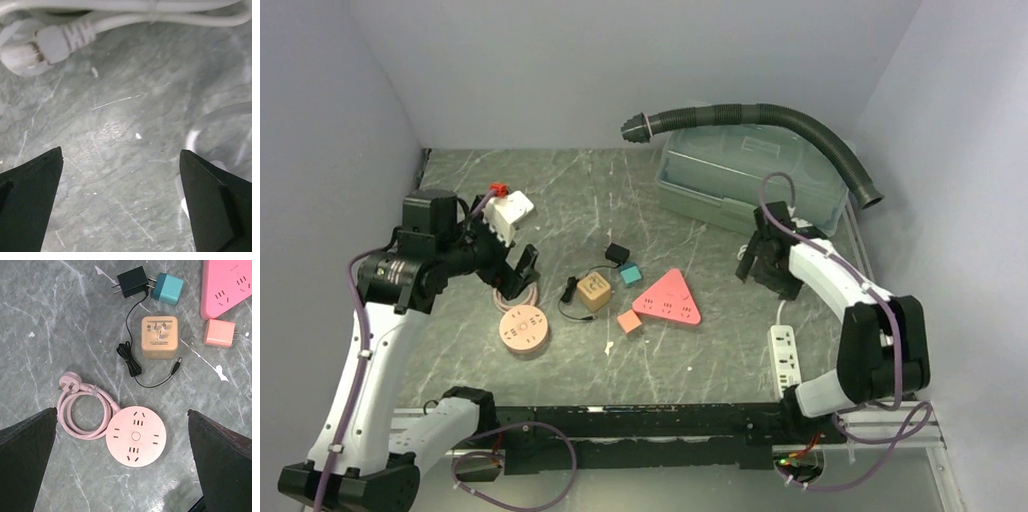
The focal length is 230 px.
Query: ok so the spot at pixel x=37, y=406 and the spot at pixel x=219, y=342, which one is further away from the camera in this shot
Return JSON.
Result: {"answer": "spot at pixel x=37, y=406"}
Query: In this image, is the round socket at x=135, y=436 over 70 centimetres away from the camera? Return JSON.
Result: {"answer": false}
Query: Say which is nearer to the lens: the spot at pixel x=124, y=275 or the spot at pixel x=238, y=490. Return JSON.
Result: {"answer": "spot at pixel x=238, y=490"}
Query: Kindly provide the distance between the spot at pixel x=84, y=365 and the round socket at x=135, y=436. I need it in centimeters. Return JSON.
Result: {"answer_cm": 16.1}
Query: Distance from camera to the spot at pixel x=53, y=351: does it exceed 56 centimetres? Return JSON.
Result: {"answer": false}
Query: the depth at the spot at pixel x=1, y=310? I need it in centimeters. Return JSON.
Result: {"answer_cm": 45.2}
